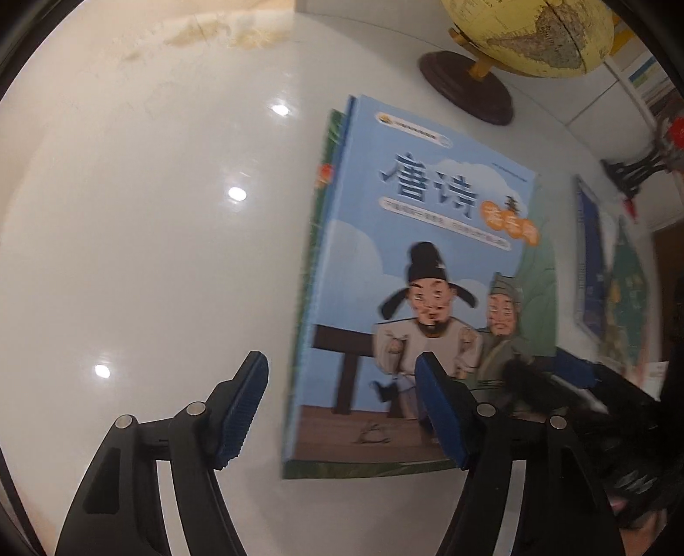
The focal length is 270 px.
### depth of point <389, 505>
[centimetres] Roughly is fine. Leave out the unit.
13

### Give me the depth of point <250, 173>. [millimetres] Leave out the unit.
166

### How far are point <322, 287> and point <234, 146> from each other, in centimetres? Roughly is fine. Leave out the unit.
13

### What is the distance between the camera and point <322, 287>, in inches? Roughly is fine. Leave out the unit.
5

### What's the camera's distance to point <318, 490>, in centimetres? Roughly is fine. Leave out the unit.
12

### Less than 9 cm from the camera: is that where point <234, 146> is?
no

